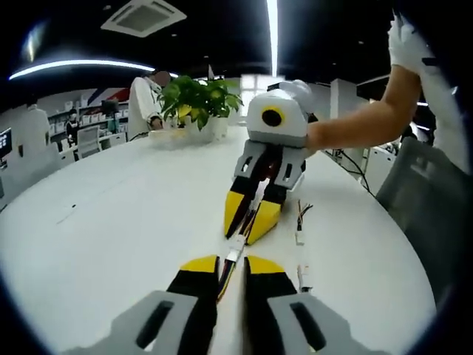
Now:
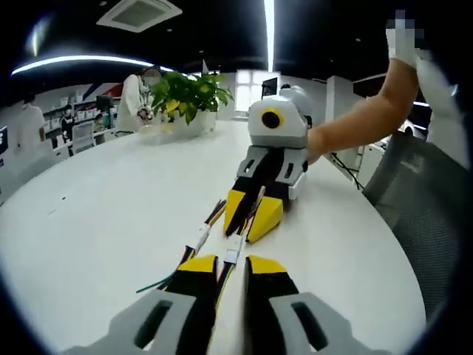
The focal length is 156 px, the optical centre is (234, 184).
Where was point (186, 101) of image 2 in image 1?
[198, 107]
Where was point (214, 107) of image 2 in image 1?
[225, 113]
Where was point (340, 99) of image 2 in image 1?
[344, 102]
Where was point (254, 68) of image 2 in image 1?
[258, 73]
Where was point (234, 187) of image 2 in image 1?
moved
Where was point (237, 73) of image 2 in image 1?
[242, 78]
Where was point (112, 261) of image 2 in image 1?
[138, 277]
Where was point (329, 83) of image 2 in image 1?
[333, 86]
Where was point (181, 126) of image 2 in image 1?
[192, 132]
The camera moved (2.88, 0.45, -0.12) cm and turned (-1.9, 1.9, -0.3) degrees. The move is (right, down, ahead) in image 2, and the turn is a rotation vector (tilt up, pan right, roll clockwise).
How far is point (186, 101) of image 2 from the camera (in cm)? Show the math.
Match in image 1: (198, 107)
Lens distortion: too large to triangulate
Depth by eye ≈ 52.5 cm
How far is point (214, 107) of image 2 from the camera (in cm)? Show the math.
Match in image 1: (225, 113)
Lens distortion: too large to triangulate
Depth by eye ≈ 64.0 cm
